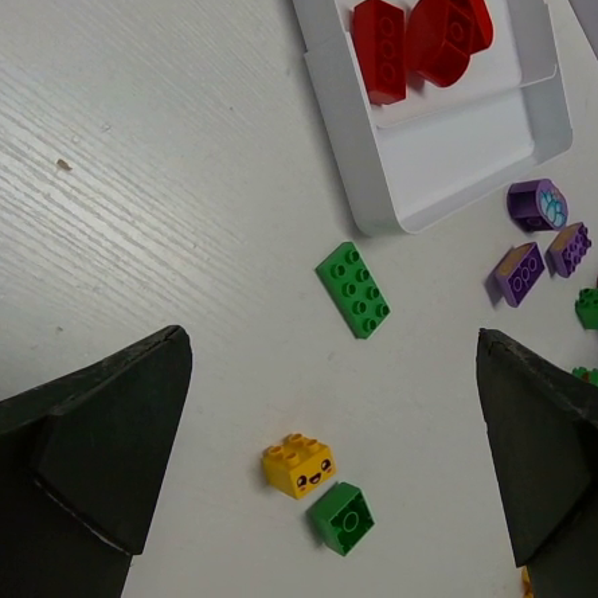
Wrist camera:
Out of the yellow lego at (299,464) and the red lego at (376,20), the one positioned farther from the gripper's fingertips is the red lego.
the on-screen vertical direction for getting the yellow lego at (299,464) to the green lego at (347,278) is up
